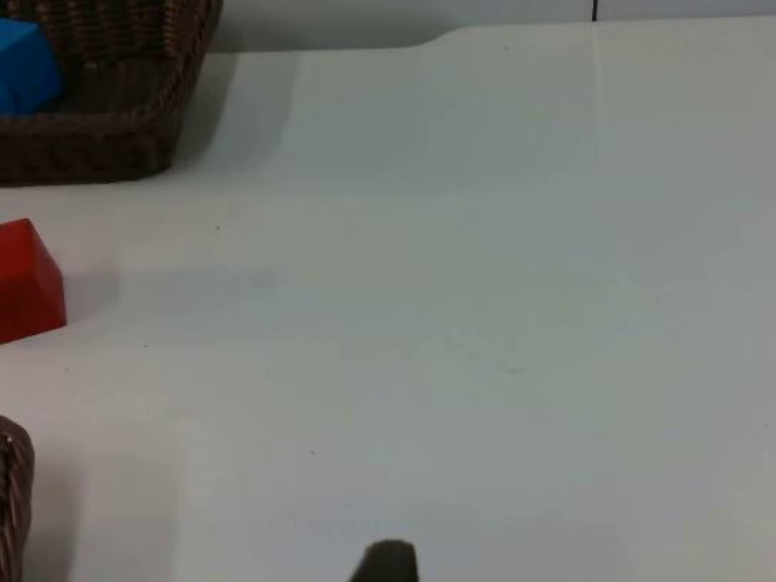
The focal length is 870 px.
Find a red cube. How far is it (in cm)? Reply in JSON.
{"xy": [27, 284], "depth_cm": 50.3}
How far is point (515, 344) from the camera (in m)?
0.508
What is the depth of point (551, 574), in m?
0.415
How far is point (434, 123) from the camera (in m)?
0.650
